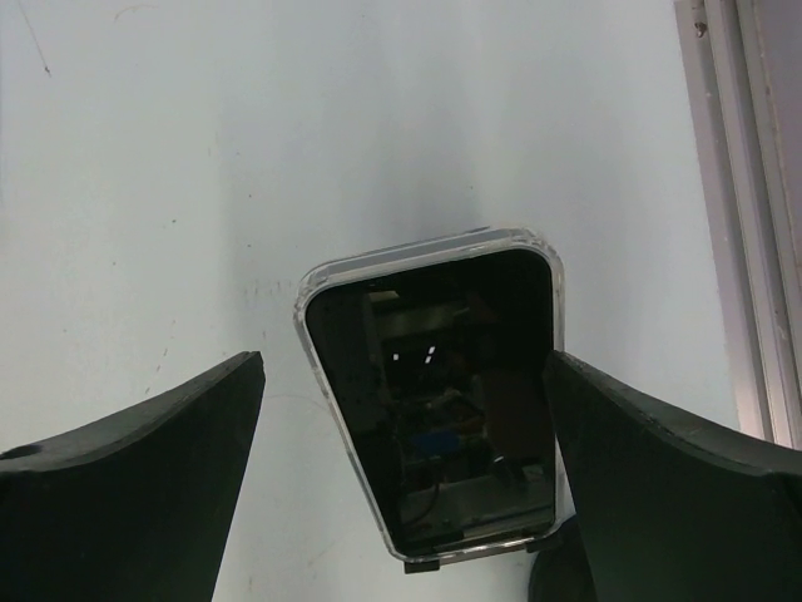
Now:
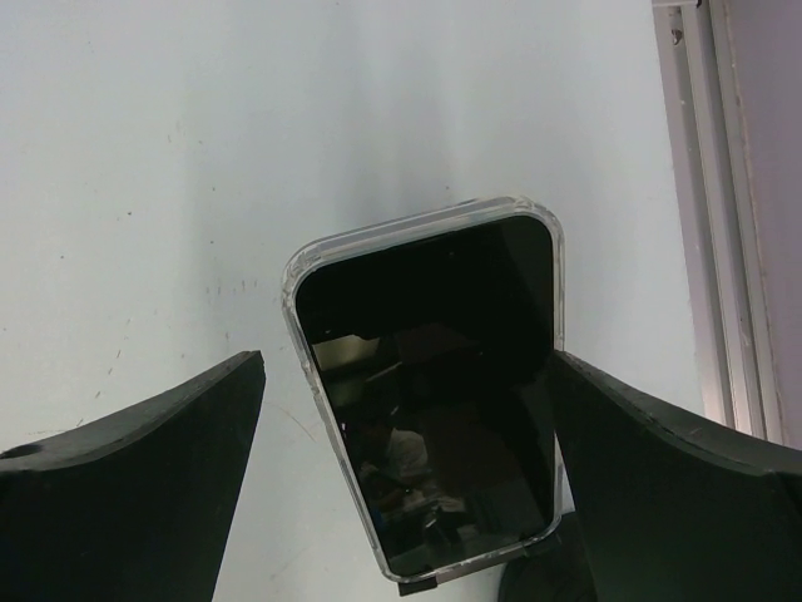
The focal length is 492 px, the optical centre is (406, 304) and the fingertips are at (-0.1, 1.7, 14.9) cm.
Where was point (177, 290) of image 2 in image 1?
[217, 291]
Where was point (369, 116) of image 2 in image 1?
[392, 129]
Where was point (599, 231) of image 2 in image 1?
[625, 229]
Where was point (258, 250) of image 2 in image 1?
[291, 253]
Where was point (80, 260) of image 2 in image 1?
[130, 265]
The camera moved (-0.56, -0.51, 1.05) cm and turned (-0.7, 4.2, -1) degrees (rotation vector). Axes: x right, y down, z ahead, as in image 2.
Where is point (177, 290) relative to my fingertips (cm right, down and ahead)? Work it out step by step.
Match in image 1: (217, 291)
Lens distortion: small
Without the rotation = (217, 291) rotated by (0.7, -4.2, 1) degrees = (175, 281)
Parallax in y = 281 - 290 = -9 px, too small to triangulate
Depth by eye ≈ 28.9 cm
Right of the camera ≈ -13.6 cm
Down from the camera ≈ -0.8 cm
From the fingertips = (right, down, depth) - fingertips = (-13.6, -0.8, 28.9) - (-0.1, 1.7, 14.9) = (-13.5, -2.5, 14.0) cm
Between the fingers? no
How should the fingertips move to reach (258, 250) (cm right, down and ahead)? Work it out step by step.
Match in image 1: (291, 253)
Lens distortion: small
Without the rotation = (291, 253) rotated by (0.7, -4.2, 1) degrees = (253, 243)
Parallax in y = 243 - 250 = -7 px, too small to triangulate
Depth by eye ≈ 29.1 cm
Right of the camera = (x - centre x) * depth / focal length = (258 - 406) * 29.1 / 492 = -8.8 cm
Down from the camera = (y - centre y) * depth / focal length = (250 - 304) * 29.1 / 492 = -3.2 cm
From the fingertips = (right, down, depth) - fingertips = (-8.8, -3.2, 29.1) - (-0.1, 1.7, 14.9) = (-8.7, -4.9, 14.2) cm
Between the fingers? no
